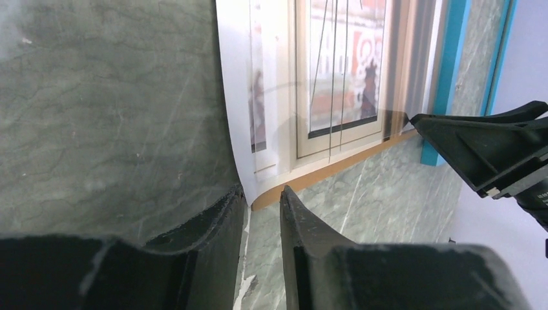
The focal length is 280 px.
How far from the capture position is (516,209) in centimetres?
57.6

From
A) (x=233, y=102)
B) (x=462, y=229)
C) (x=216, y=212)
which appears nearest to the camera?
(x=216, y=212)

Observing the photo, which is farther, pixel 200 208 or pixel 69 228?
pixel 200 208

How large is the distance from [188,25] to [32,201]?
3.70 inches

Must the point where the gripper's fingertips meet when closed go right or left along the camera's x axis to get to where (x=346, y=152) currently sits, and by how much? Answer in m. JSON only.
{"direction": "right", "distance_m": 0.066}

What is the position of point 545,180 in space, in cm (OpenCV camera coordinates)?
(23.8, 2.1, 24.2)

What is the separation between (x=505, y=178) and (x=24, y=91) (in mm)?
337

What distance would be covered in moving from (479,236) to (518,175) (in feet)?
1.580

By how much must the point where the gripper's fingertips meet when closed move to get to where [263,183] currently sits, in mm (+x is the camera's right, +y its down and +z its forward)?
(0, -1, 21)

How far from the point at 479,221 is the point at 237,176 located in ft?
2.239

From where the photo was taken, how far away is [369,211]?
0.298 metres

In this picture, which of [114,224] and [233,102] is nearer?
[114,224]

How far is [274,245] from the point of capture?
0.655ft

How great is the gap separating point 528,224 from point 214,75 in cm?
71.8

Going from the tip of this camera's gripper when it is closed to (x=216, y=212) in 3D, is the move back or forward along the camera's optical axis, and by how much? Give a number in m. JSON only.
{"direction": "back", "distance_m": 0.049}

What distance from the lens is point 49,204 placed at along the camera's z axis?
104mm

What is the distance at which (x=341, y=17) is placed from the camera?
0.194 meters

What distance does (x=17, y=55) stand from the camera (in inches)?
3.54

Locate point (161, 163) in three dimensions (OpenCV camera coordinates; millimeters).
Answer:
(-52, 3, 130)

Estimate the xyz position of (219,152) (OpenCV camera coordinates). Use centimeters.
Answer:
(-2.9, -0.2, 15.1)

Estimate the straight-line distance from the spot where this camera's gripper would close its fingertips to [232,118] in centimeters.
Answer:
4.0

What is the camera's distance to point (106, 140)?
0.369ft

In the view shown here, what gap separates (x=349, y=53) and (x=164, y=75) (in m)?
0.142

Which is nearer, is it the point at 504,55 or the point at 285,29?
the point at 285,29

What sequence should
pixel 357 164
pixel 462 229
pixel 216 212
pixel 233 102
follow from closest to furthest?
pixel 216 212
pixel 233 102
pixel 357 164
pixel 462 229

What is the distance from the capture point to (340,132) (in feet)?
0.721

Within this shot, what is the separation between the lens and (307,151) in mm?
194
